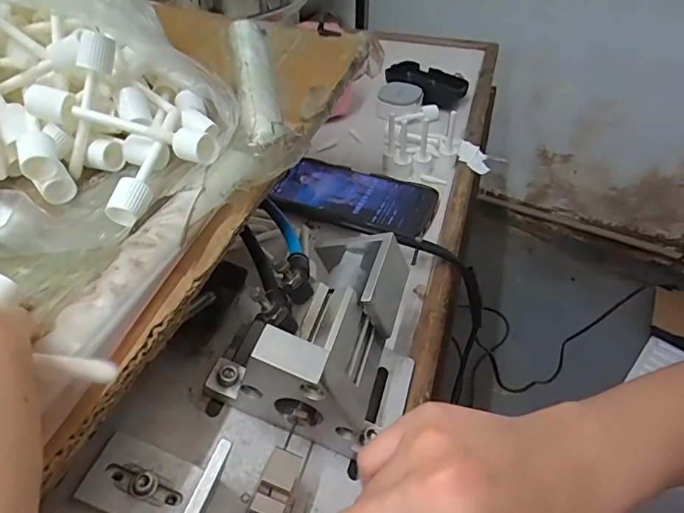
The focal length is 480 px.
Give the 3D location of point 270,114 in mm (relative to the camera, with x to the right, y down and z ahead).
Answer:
(-46, -93, 316)

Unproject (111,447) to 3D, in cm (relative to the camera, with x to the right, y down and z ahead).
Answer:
(-11.8, 9.8, 24.9)

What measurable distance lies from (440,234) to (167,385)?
11.04 inches

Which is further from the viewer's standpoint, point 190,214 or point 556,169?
point 556,169

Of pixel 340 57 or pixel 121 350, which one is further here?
pixel 340 57

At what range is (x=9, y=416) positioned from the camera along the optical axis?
0.397 feet

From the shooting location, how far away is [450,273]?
0.416 meters

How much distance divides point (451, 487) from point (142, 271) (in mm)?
158

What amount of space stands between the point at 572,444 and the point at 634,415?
5.2cm

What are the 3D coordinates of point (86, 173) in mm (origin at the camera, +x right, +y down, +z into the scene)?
(-155, -50, 294)

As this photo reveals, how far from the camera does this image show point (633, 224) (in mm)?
1334

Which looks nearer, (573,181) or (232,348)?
(232,348)

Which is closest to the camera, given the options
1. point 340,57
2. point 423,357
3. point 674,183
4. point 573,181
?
point 423,357

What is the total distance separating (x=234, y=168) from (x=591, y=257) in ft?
4.712

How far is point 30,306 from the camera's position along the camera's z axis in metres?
0.226

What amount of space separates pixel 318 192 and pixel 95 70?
0.821ft

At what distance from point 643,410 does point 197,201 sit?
9.85 inches

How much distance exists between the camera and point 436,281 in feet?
1.337

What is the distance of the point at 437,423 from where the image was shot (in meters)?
0.205

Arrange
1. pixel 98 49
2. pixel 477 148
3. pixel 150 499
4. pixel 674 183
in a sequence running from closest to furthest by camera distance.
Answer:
pixel 150 499 < pixel 98 49 < pixel 477 148 < pixel 674 183

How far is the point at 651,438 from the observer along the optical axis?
22.7 cm

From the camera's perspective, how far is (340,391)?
25.0cm

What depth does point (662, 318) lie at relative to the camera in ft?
4.548
